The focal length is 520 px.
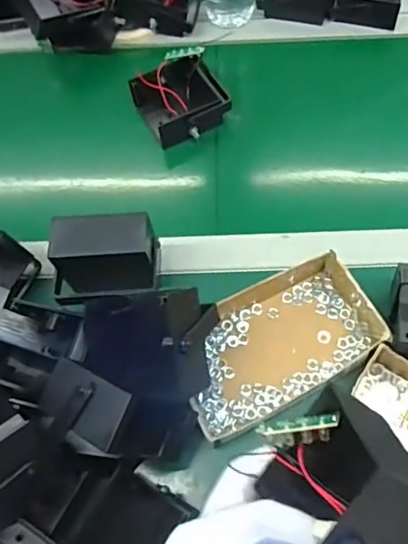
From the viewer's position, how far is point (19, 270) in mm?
489

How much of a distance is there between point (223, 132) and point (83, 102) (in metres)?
0.220

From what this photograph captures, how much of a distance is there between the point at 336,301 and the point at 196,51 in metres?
0.339

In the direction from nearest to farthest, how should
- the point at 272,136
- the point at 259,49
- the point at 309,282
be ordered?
the point at 309,282, the point at 259,49, the point at 272,136

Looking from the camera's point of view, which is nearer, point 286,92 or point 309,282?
point 309,282

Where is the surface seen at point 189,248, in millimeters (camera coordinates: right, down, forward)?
(-14, -24, 527)

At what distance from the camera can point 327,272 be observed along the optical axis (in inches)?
19.58

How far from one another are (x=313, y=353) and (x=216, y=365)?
8.9cm

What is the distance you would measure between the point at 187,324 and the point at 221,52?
510mm

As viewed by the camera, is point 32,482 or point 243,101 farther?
point 243,101

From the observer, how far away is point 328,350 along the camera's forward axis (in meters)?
0.470

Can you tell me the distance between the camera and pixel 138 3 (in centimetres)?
65.2

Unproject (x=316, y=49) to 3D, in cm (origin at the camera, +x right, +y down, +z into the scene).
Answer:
(16.9, -33.3, 75.1)

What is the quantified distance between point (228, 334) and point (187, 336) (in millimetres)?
96

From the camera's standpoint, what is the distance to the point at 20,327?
485 millimetres

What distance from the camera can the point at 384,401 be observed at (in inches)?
17.50

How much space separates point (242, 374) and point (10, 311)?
21.6 centimetres

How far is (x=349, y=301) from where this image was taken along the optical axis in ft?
1.559

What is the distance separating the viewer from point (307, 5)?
2.144 ft

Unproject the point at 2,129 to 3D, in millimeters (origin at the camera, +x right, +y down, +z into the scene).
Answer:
(-356, -255, 937)

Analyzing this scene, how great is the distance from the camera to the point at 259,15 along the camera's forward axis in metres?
0.682

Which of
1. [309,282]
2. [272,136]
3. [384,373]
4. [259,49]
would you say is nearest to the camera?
[384,373]
